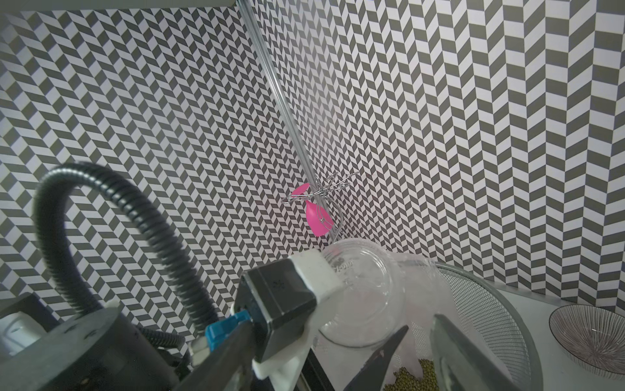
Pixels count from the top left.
Operator: How far off is the surface at <316, 150> from whoever took this picture? Round it.
Robot: 80 centimeters
Operator: Farther one, the surface at <273, 82> or the surface at <572, 67>?
Robot: the surface at <273, 82>
Operator: How far is the surface at <117, 343> from where the picture was taken? Round it.
Robot: 11 centimeters
Operator: Please report the distance between the lens and the surface at <104, 48>. Round it.
Robot: 54 centimeters
Operator: What's the distance between the surface at <312, 188> and the surface at <572, 67>? Round it.
Robot: 75 centimeters
Operator: Distance of the surface at <486, 94> from the lens? Round it.
Robot: 37 centimeters
Operator: What depth does the camera see the surface at <312, 188> at? Round it.
Robot: 93 centimeters
Operator: Give an estimate of the distance between the surface at <117, 343> and the surface at <486, 94>. Round it.
Robot: 51 centimeters
